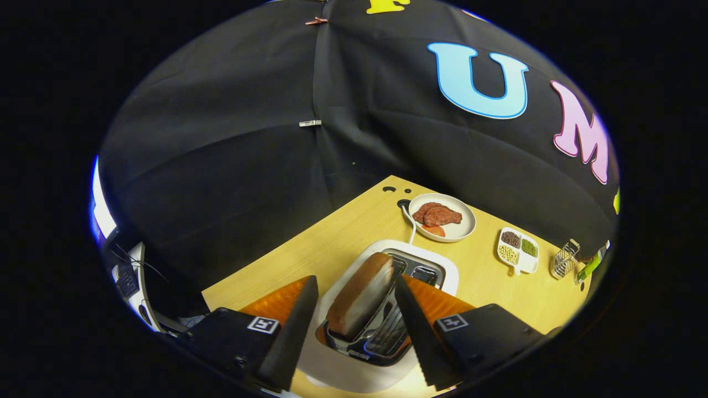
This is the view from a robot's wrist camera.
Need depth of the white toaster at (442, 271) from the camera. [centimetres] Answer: ~17.1 centimetres.
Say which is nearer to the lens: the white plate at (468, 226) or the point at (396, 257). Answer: The point at (396, 257).
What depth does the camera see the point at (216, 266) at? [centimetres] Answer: ~54.0 centimetres.
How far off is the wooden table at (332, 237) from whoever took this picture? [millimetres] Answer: ~427 millimetres.
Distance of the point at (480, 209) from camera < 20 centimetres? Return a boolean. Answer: False
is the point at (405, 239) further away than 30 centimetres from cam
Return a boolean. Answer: True
